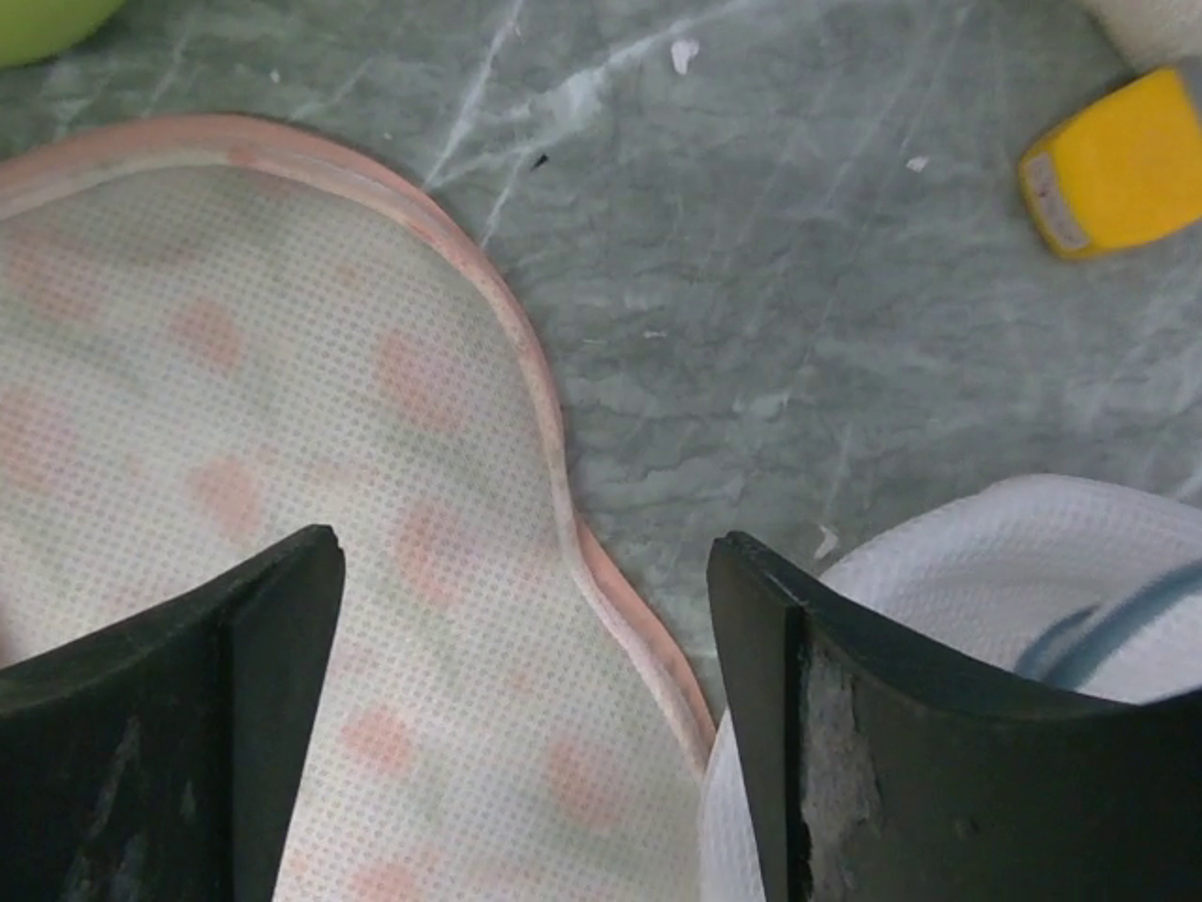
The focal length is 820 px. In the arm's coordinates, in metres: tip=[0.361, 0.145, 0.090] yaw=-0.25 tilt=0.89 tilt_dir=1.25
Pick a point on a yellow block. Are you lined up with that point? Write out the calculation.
Yellow block: at (1135, 160)
Spot straight below the gripper: (513, 518)
Gap right in the image ~ 0.172 m
Gap up in the image ~ 0.101 m
Image right, in the arm's axes = (cos(yaw), sin(yaw)) = (cos(-0.25), sin(-0.25)) = (0.969, -0.247)
Image up, in the arm's axes = (-sin(yaw), cos(yaw)) = (0.247, 0.969)
Move = gap right * image right + gap up * image up = 0.172 * (0.969, -0.247) + 0.101 * (0.247, 0.969) = (0.192, 0.055) m
New position = tip + move = (0.361, 0.145) + (0.192, 0.055) = (0.553, 0.200) m
Distance to move = sqrt(0.192**2 + 0.055**2) = 0.200 m
Lined up (within 0.02 m)? 0.200 >= 0.02, so no
